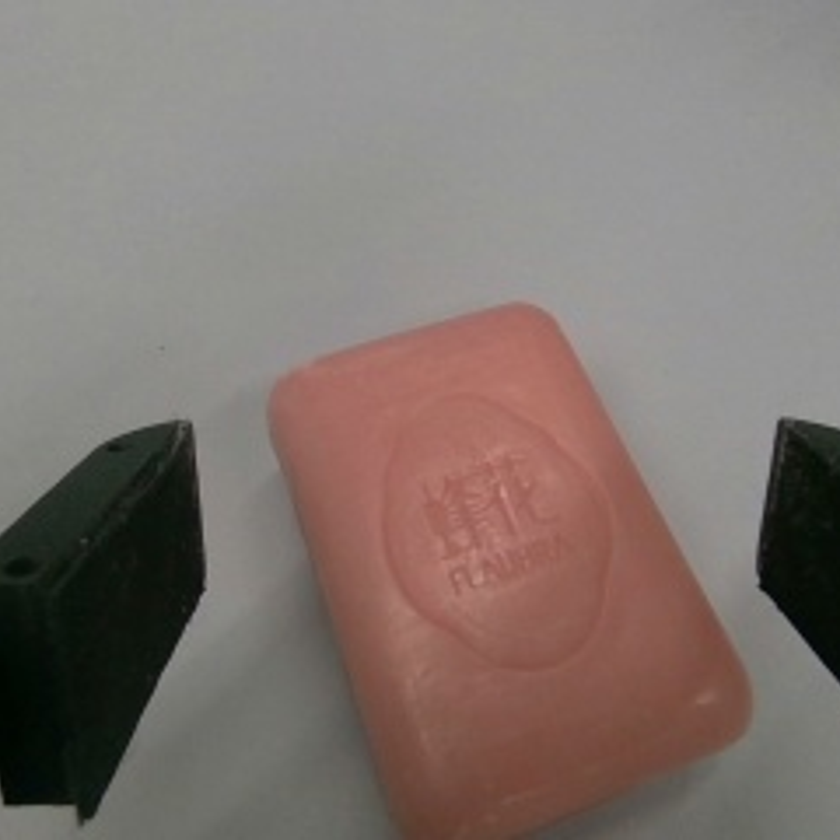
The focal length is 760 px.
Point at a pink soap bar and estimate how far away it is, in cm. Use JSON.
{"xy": [547, 680], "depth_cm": 10.0}
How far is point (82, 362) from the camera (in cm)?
15.5
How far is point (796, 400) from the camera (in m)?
0.150
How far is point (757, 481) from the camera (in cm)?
14.2
